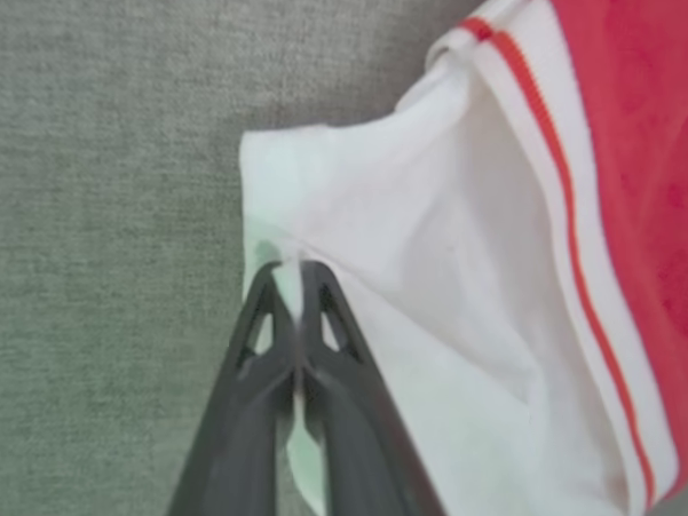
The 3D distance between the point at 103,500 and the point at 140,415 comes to 23 mm.
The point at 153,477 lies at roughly 133 mm from the camera.
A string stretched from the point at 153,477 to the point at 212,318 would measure 40 mm.
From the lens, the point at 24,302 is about 112 mm away.
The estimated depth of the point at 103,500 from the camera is 130 mm.
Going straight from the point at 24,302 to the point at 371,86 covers 90 mm.
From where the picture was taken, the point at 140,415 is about 127 mm away.
